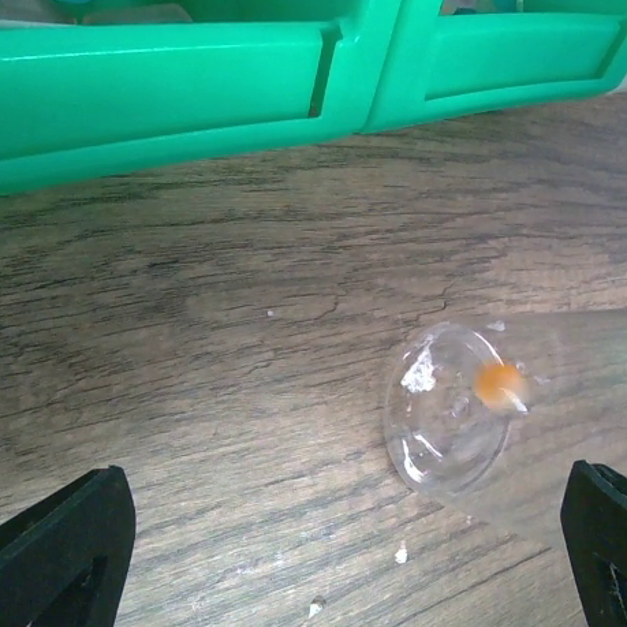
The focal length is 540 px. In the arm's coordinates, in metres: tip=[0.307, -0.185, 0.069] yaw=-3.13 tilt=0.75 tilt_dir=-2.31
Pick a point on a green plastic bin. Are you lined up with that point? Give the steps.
Green plastic bin: at (588, 22)
Spot straight below the gripper: (229, 449)
Error right in the image ≈ 0.099 m
Error up in the image ≈ 0.130 m
Image right, in the arm's axes = (cos(yaw), sin(yaw)) = (cos(-3.13), sin(-3.13)) = (-1.000, -0.012)
Image up, in the arm's axes = (-sin(yaw), cos(yaw)) = (0.012, -1.000)
Move = error right · image right + error up · image up = 0.099 · (-1.000, -0.012) + 0.130 · (0.012, -1.000) = (-0.097, -0.131) m
Goal = tip + move = (0.307, -0.185) + (-0.097, -0.131) = (0.210, -0.316) m
Distance to move = √((-0.097)² + (-0.131)²) = 0.163 m
Lined up (within 0.02 m)? 0.163 ≥ 0.02, so no
